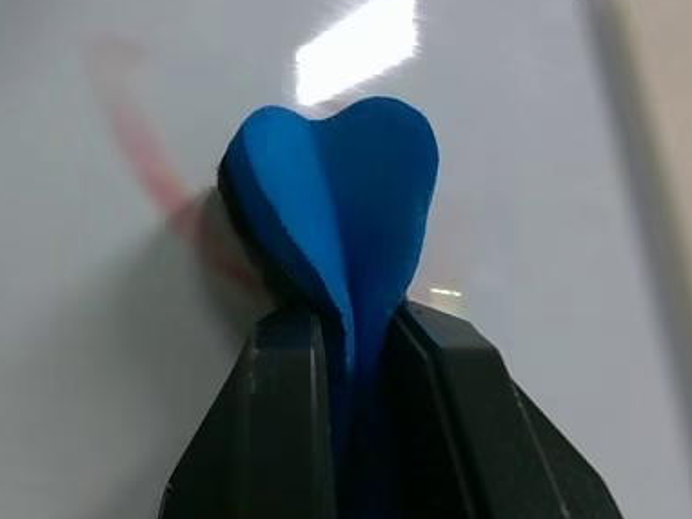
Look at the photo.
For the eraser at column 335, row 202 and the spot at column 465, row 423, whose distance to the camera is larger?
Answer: Looking at the eraser at column 335, row 202 and the spot at column 465, row 423, the one further back is the eraser at column 335, row 202.
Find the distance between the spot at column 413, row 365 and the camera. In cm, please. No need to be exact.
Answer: The camera is separated from the spot at column 413, row 365 by 8 centimeters.
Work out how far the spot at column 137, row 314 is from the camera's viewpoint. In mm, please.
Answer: Seen from the camera, the spot at column 137, row 314 lies at a depth of 106 millimeters.
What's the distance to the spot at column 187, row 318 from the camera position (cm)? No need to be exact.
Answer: The camera sees the spot at column 187, row 318 at a depth of 11 centimeters.
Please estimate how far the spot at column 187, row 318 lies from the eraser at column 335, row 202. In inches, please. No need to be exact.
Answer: The direct distance between the spot at column 187, row 318 and the eraser at column 335, row 202 works out to 1 inch.
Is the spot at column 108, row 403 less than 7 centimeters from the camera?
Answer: no
